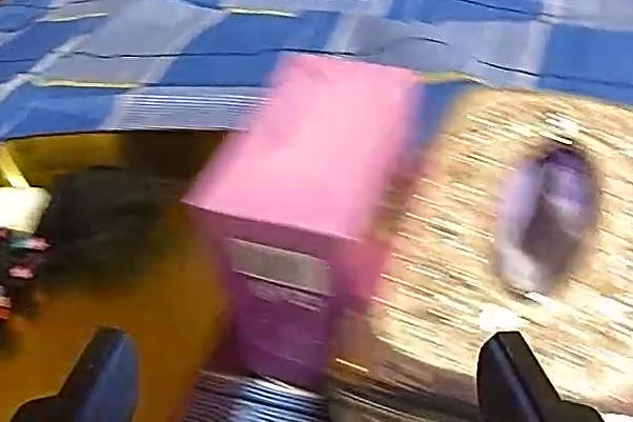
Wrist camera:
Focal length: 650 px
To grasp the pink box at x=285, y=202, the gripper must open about 67 mm.
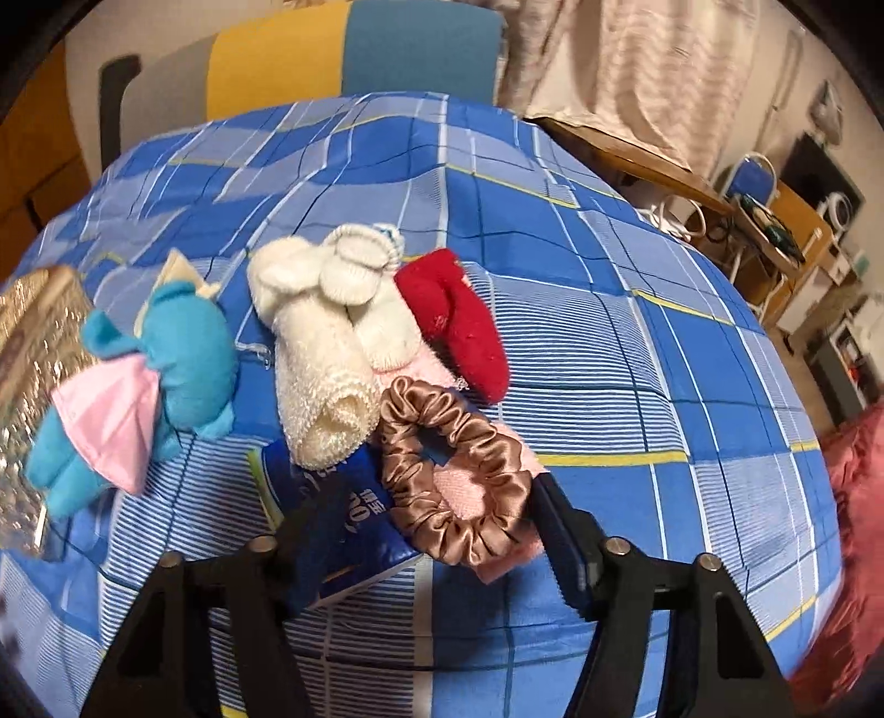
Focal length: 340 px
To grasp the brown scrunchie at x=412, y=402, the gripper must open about 55 mm.
